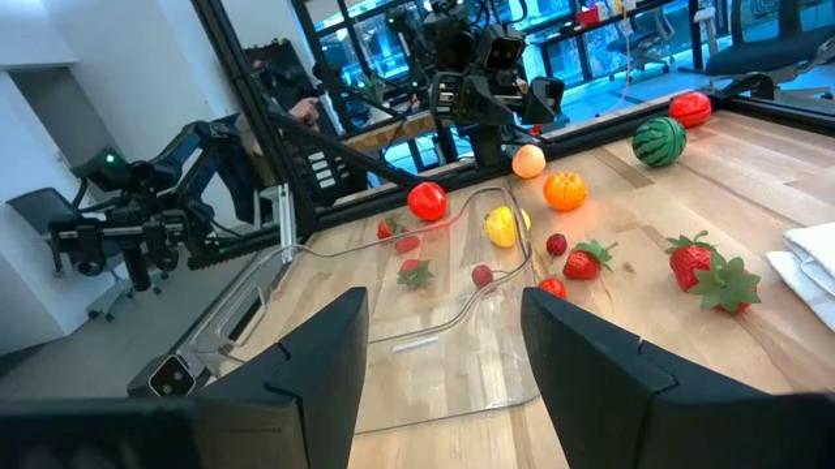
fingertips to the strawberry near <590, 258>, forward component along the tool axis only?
about 258 mm
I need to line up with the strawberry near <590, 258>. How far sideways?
right: 151 mm
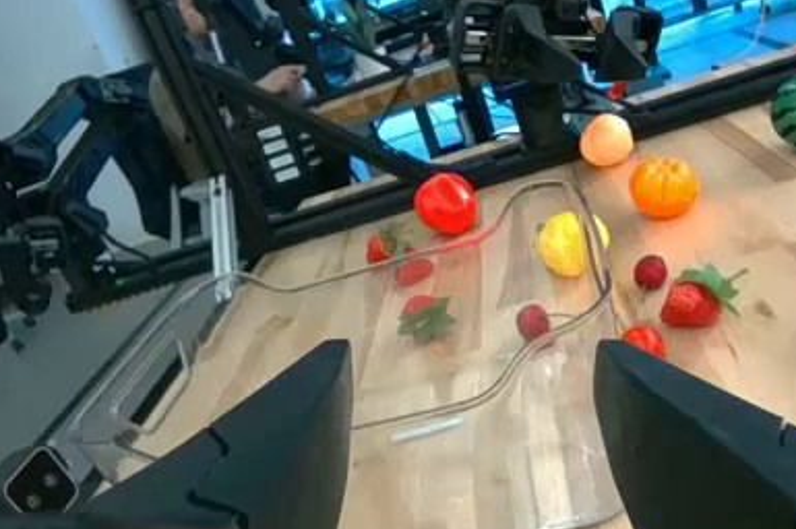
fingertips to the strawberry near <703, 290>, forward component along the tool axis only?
about 261 mm
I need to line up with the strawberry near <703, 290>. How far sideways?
right: 151 mm
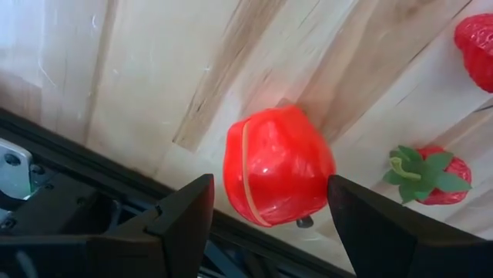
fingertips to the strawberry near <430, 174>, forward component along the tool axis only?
about 23 mm
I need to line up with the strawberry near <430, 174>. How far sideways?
right: 88 mm
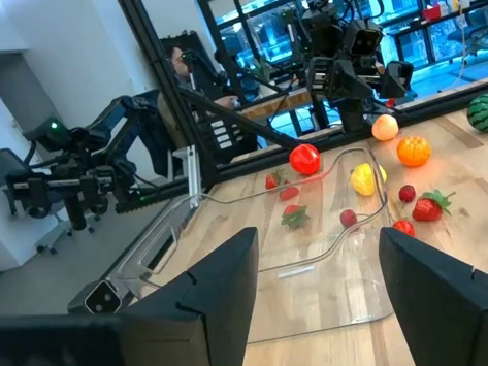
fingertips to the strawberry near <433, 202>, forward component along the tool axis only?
about 260 mm
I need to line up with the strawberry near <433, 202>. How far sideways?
right: 151 mm
